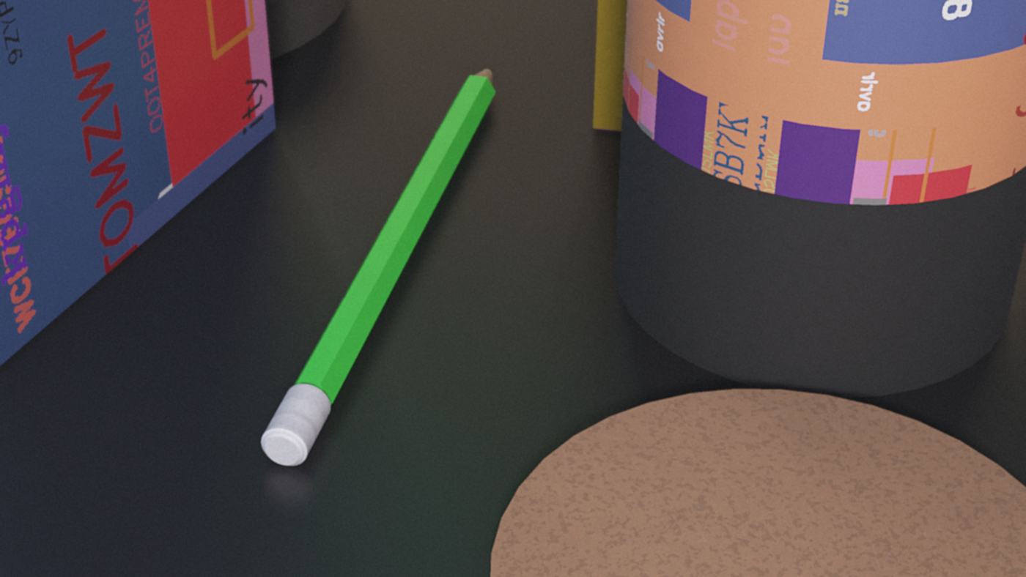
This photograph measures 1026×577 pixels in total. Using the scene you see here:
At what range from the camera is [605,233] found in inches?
13.08

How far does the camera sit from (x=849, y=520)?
25.7cm

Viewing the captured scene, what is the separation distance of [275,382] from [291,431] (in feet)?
0.081

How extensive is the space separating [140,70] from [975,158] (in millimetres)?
154

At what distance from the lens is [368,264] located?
309mm

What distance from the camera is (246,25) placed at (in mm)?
343

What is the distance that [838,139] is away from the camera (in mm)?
260

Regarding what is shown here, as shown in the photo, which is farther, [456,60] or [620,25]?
[456,60]

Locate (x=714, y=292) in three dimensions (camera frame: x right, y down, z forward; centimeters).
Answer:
(3.5, 0.1, 28.5)

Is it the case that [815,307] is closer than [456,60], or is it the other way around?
[815,307]

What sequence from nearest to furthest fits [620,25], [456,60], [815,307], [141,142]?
1. [815,307]
2. [141,142]
3. [620,25]
4. [456,60]

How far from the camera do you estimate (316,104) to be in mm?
376

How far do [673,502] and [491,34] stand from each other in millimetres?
177

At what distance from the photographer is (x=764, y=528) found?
256 mm

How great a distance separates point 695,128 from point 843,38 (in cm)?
3.2

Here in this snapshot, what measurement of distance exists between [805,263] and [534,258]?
0.067 m

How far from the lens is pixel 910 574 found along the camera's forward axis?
0.248 m

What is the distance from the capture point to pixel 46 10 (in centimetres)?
28.2

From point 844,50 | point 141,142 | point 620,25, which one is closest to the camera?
point 844,50

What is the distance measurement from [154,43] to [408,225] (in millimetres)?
59

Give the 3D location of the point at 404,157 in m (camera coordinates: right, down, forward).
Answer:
(-0.023, -0.028, 0.356)

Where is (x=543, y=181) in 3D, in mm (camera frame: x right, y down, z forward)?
(6, -23, 349)
